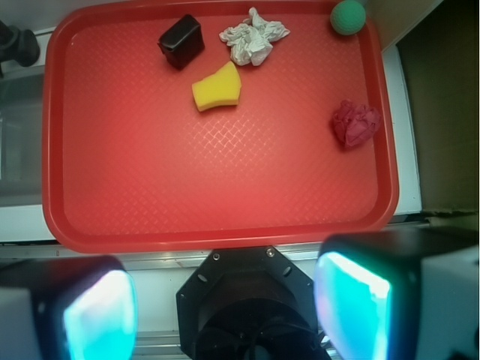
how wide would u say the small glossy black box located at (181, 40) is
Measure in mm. Roughly 50 millimetres
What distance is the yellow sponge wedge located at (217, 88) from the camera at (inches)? Roughly 10.4 inches
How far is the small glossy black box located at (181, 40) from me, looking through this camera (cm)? Roughly 25.6 centimetres
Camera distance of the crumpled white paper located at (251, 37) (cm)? Roughly 26.2 centimetres
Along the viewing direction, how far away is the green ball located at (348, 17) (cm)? Roughly 27.5 centimetres
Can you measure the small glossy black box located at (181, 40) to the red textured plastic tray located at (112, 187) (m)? Roughly 0.180 metres
